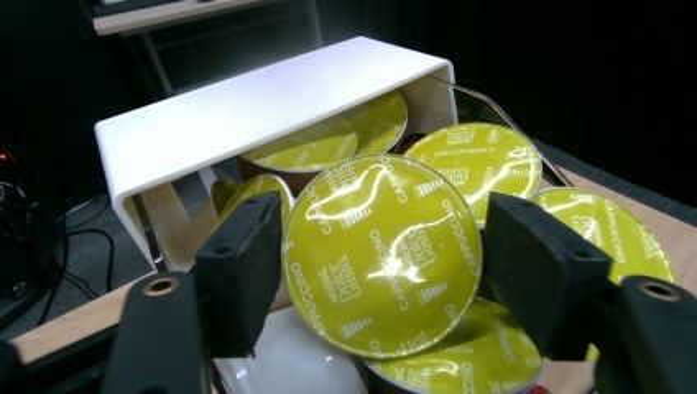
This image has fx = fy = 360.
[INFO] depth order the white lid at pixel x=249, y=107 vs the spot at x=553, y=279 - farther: The white lid at pixel x=249, y=107
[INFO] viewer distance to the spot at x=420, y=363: 8.8 cm
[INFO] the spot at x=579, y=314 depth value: 6.6 cm
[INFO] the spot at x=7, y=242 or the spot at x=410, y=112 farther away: The spot at x=7, y=242
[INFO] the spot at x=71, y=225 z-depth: 152.1 cm
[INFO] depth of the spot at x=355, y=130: 16.0 cm
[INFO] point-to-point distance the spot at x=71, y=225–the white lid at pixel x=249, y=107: 180.7 cm
